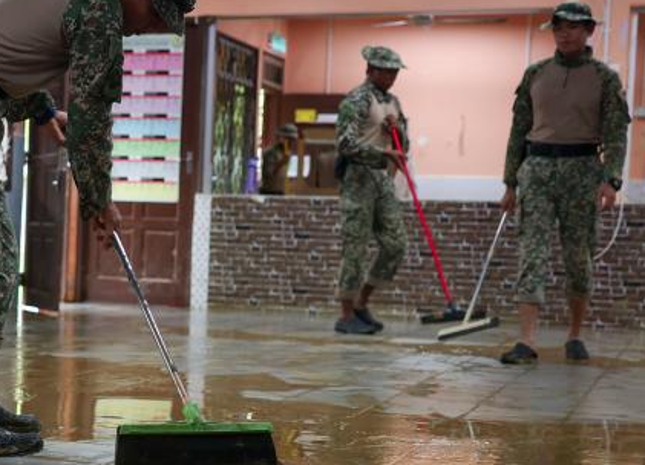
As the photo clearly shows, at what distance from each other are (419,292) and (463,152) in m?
4.44

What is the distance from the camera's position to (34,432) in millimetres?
3358

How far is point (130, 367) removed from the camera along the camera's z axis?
5.11 m

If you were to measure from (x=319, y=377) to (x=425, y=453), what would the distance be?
1.65 meters

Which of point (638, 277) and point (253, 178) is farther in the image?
point (253, 178)

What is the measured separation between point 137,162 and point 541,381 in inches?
215

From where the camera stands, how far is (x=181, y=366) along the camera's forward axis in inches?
207

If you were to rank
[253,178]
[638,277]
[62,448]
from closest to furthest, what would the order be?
[62,448] → [638,277] → [253,178]

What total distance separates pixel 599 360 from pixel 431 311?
2.23 metres

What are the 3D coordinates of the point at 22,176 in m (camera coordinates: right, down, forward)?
(-2.25, -0.42, 8.83)

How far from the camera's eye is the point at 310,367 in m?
5.31

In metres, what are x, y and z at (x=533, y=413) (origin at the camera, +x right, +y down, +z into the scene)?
(0.72, 0.62, 4.13)

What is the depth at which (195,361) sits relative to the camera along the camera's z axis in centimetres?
549

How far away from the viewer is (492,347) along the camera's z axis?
6.43 metres

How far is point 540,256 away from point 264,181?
5057 mm

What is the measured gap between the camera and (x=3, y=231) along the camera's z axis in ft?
10.3

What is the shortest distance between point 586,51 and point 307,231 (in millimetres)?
3903

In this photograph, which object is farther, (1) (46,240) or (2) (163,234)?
(2) (163,234)

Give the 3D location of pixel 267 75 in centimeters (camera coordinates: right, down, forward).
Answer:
(-57, -162, 1227)

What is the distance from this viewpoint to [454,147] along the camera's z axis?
13.1 meters

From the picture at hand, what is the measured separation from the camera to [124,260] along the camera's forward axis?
343 cm

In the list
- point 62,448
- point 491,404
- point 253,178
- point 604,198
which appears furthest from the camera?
point 253,178

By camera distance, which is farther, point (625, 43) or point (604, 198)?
point (625, 43)
